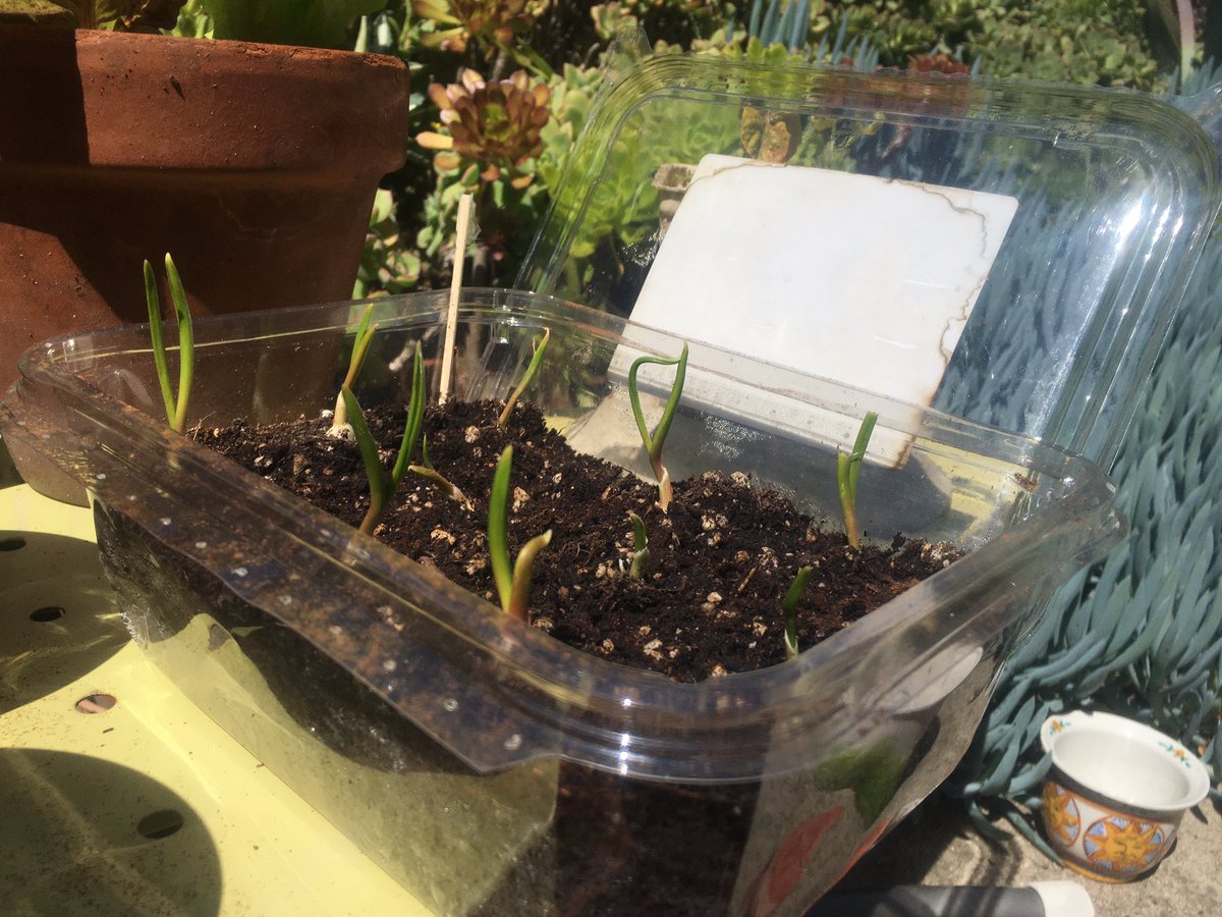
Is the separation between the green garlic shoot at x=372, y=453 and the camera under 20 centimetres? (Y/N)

N

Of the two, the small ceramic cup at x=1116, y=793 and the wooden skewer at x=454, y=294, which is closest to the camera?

The wooden skewer is nearer the lens.

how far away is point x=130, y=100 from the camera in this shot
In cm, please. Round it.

Close to 39 centimetres.

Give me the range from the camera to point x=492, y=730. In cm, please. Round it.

Estimated at 25 centimetres.

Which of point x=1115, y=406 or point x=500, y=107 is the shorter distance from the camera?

Point x=1115, y=406 is closer to the camera.

